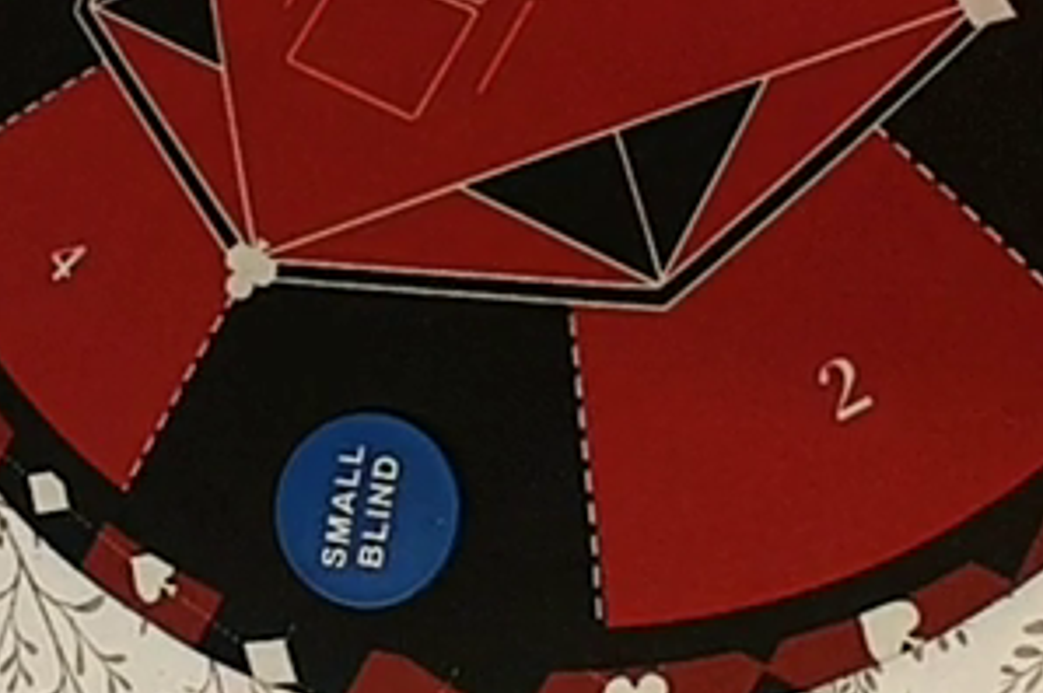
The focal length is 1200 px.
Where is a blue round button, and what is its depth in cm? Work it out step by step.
Position in the image: (369, 491)
Opposite edges: (369, 414), (369, 607)
Size in the image = 607 - 414 = 193 px
True size ≈ 4.8 cm
Distance from the camera = focal length * true size / size in the image = 1200 * 4.8 / 193 = 29.8 cm
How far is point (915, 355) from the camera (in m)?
0.258
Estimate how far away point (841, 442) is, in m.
0.258
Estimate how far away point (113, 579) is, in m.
0.307
